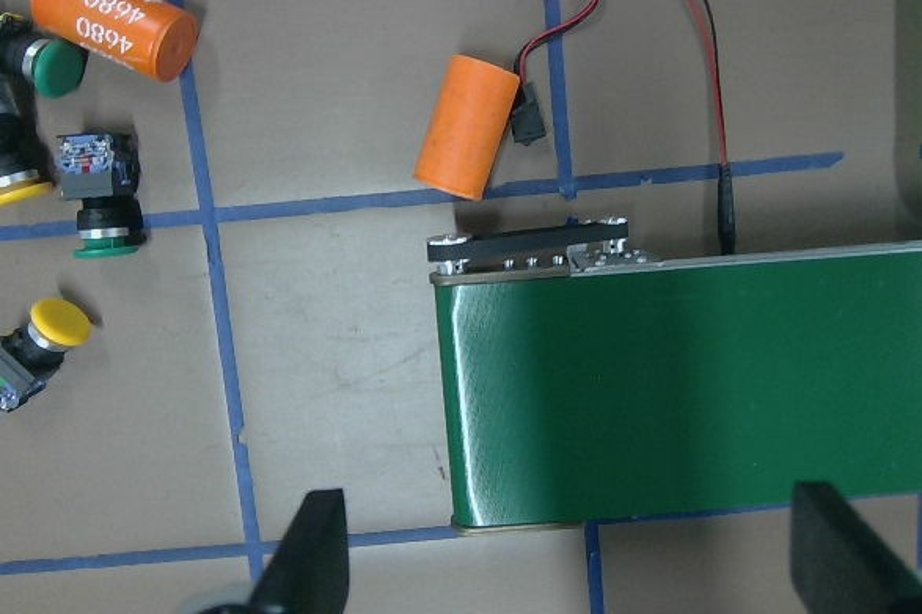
1. What two moves in the plane normal to the approach direction would put the TCP in line with the orange cylinder located at <82, 5>? (Unit: mm) Roughly is fine.
left by 262, then up by 163
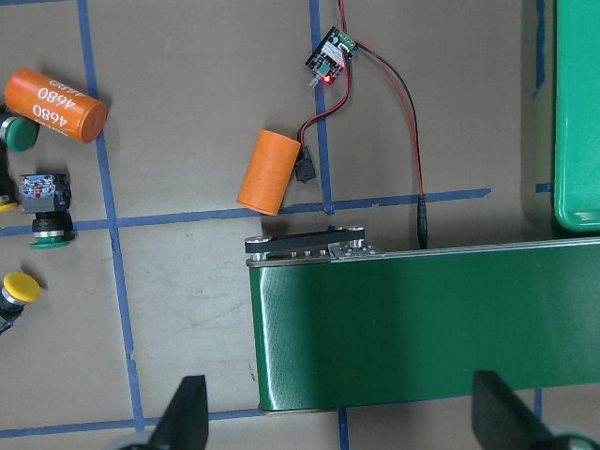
2. What two moves in the plane normal to the approach direction would put the TCP in line with the orange cylinder located at <38, 97>? (Unit: mm) Roughly is fine.
left by 269, then up by 151
